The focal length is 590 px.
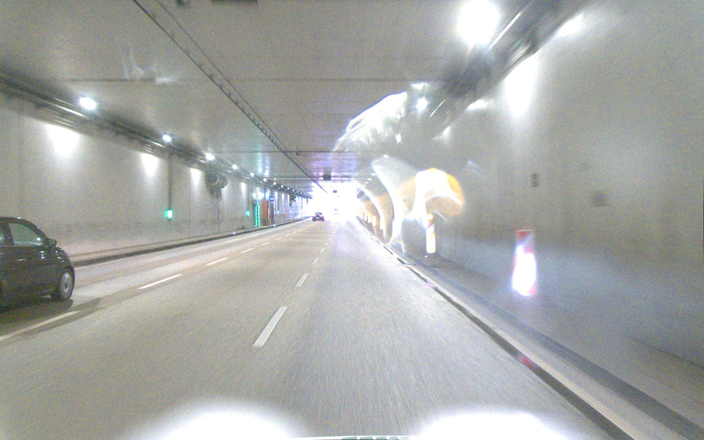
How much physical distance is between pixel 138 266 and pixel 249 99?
6.34 m

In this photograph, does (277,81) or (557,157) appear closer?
(557,157)

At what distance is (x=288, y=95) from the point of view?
19143 mm

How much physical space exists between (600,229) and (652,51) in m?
2.41

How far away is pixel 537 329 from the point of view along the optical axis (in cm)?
763

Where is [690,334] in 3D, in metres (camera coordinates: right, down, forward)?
(3.29, 1.11, 5.84)

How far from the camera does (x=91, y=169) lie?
21134mm

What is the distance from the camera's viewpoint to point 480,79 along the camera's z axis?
14696 mm

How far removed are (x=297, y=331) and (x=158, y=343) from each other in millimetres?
1775

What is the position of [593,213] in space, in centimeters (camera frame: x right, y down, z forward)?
(328, -4, 822)

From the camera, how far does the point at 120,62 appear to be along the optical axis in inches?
593

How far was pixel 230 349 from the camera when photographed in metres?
6.80

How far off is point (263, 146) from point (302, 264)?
15.6 meters

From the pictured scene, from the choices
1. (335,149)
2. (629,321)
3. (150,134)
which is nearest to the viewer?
(629,321)

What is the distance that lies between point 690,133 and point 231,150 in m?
30.9

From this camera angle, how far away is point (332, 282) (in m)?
13.7

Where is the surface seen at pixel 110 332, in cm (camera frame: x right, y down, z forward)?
(-318, 142, 761)

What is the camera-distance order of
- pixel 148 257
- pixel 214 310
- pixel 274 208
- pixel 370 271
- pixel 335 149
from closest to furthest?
pixel 214 310
pixel 370 271
pixel 148 257
pixel 335 149
pixel 274 208

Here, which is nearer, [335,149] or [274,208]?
[335,149]

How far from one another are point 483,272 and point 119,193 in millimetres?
15852

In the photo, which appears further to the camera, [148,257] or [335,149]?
[335,149]

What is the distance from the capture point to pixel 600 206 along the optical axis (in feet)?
26.3

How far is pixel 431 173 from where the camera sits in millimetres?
23507
